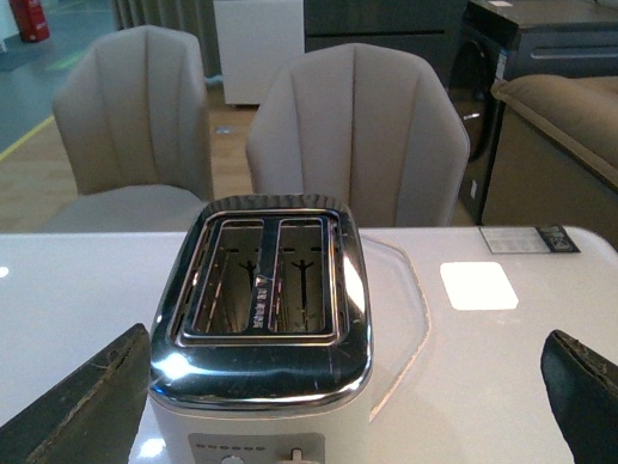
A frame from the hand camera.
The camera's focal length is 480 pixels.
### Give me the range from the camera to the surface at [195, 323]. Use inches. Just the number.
13.0

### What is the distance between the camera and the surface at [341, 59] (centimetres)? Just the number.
107.1

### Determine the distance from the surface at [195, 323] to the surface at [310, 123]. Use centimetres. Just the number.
82.7

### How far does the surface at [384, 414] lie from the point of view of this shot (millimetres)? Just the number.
483

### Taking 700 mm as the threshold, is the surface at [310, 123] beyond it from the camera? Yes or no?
Yes

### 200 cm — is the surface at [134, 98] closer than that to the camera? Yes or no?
Yes

